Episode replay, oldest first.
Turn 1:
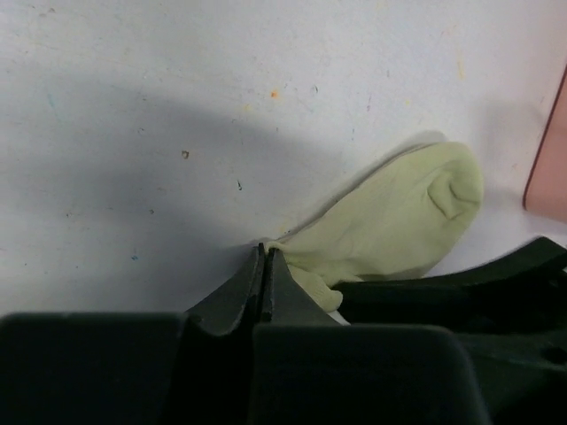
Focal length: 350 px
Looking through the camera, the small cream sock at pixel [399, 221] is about 20.5 cm away.
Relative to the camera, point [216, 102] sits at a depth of 12.4 cm.
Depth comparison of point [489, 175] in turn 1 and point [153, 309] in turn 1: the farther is point [489, 175] in turn 1.
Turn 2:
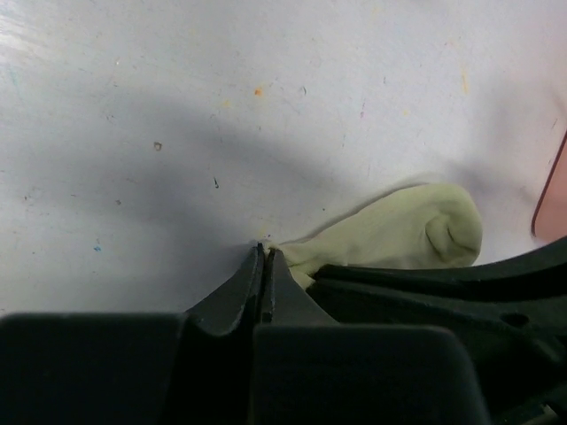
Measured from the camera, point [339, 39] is 14.8 cm away.
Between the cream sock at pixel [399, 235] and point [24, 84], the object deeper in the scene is the cream sock at pixel [399, 235].
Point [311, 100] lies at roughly 14.9 cm from the camera.
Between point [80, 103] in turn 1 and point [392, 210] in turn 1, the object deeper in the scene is point [392, 210] in turn 1.
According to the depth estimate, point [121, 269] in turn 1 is 11.9 cm from the camera.
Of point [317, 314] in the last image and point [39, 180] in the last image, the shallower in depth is point [317, 314] in the last image.
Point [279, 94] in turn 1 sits 13.9 cm from the camera.
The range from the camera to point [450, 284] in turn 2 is 15.5 cm.
